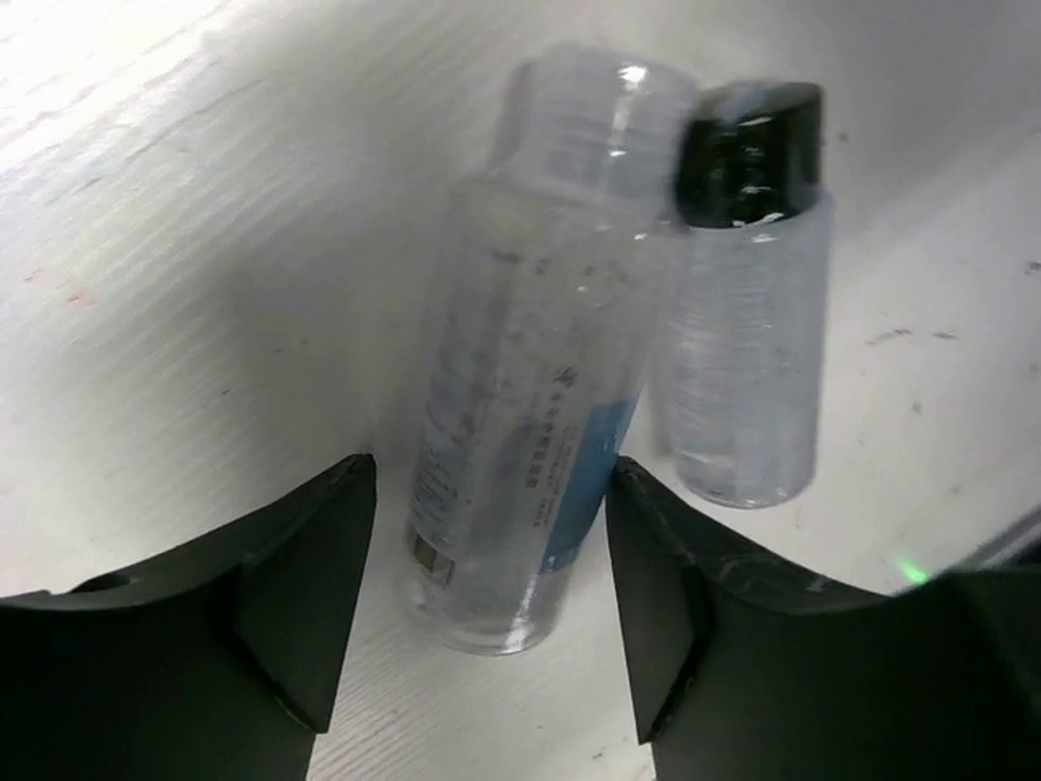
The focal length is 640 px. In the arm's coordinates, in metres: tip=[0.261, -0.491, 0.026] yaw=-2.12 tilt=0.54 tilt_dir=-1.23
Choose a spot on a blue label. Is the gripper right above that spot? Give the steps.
Blue label: pixel (584, 484)
Spot straight below the gripper: (485, 468)
Offset right in the image ≈ 0.015 m
Offset up in the image ≈ 0.007 m (as if seen from straight overhead; perspective puts the point's pixel below the landing spot)
Image right, in the arm's axes = (cos(yaw), sin(yaw)) = (cos(-2.12), sin(-2.12)) = (-0.522, -0.853)
Image up, in the arm's axes = (-sin(yaw), cos(yaw)) = (0.853, -0.522)
Move = offset right * image right + offset up * image up = 0.015 * (-0.522, -0.853) + 0.007 * (0.853, -0.522) = (-0.002, -0.016) m
Target = tip + move = (0.261, -0.491) + (-0.002, -0.016) = (0.259, -0.507) m
Length of the move = sqrt((-0.002)^2 + (-0.016)^2) = 0.016 m
Lined up (within 0.02 m)? 0.016 < 0.02, so yes
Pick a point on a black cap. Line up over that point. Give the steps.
Black cap: pixel (750, 158)
Spot straight below the gripper: (485, 468)
Offset right in the image ≈ 0.042 m
Offset up in the image ≈ 0.070 m
Image right, in the arm's axes = (cos(yaw), sin(yaw)) = (cos(-2.12), sin(-2.12)) = (-0.522, -0.853)
Image up, in the arm's axes = (-sin(yaw), cos(yaw)) = (0.853, -0.522)
Move = offset right * image right + offset up * image up = 0.042 * (-0.522, -0.853) + 0.070 * (0.853, -0.522) = (0.038, -0.072) m
Target = tip + move = (0.261, -0.491) + (0.038, -0.072) = (0.299, -0.563) m
Length of the move = sqrt(0.038^2 + (-0.072)^2) = 0.081 m
Lined up before the move (within 0.02 m)? 0.081 >= 0.02, so no
